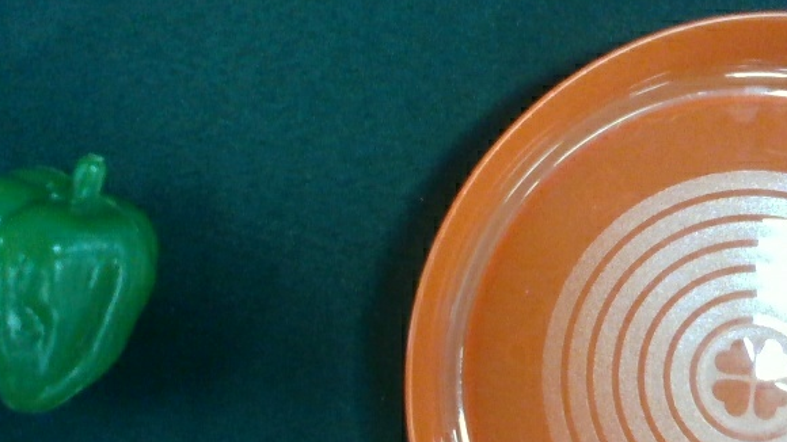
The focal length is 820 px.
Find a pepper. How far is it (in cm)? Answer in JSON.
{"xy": [60, 290], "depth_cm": 18.8}
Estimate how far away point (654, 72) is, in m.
0.22
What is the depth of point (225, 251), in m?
0.23
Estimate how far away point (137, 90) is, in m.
0.23
